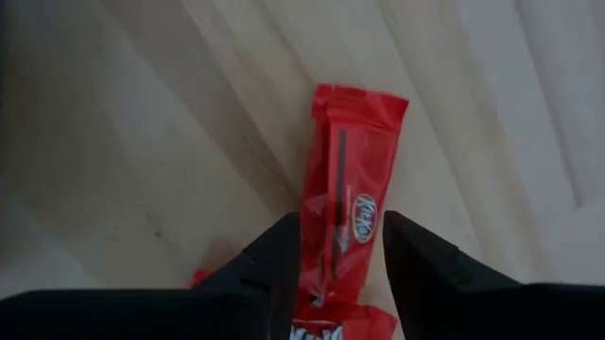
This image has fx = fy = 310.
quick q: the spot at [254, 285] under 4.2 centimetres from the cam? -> No.
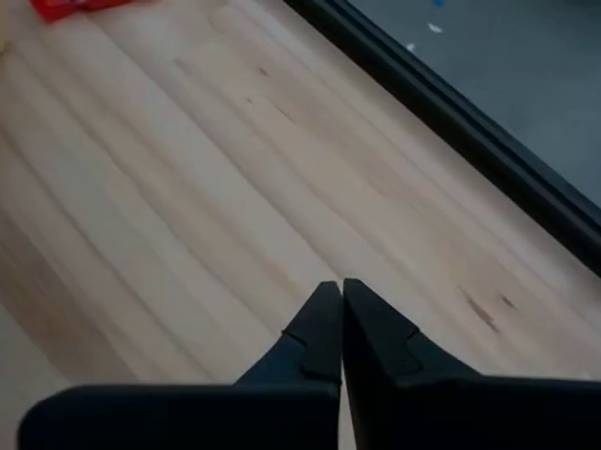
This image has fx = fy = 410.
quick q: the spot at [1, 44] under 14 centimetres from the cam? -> No.
